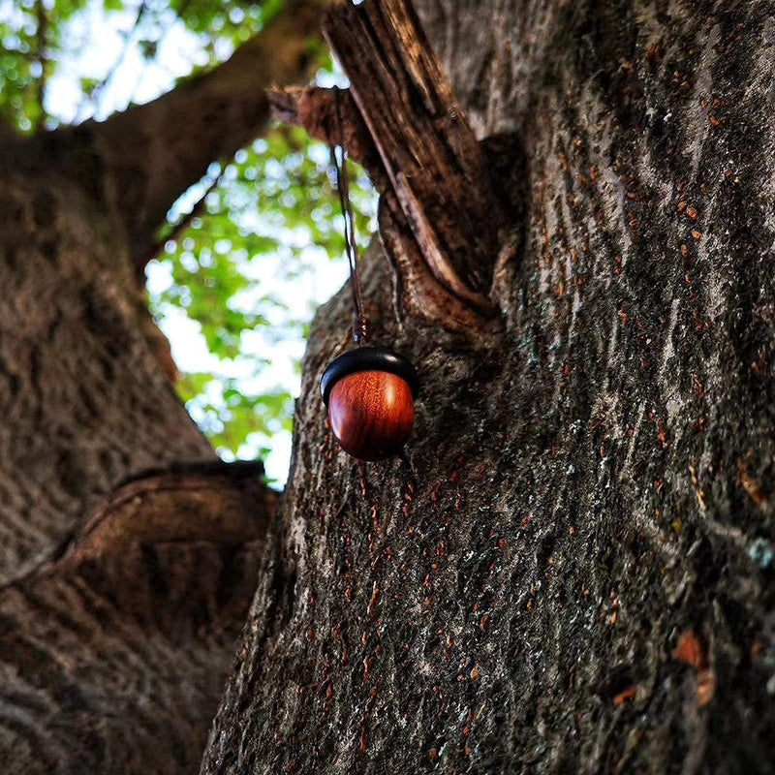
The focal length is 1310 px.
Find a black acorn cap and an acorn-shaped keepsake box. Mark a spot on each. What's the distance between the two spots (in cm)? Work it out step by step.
Black acorn cap: pixel (368, 364), depth ≈ 39.5 cm
Acorn-shaped keepsake box: pixel (370, 401), depth ≈ 38.6 cm
Offset in the image plane ≈ 1.1 cm
Depth offset = 39.5 - 38.6 = 0.9 cm
Total distance = √(offset in the image plane² + depth offset²) = √(1.1² + 0.9²) = 1.4 cm
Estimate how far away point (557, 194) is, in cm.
45.2
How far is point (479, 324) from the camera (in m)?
0.436
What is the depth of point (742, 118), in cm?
39.0
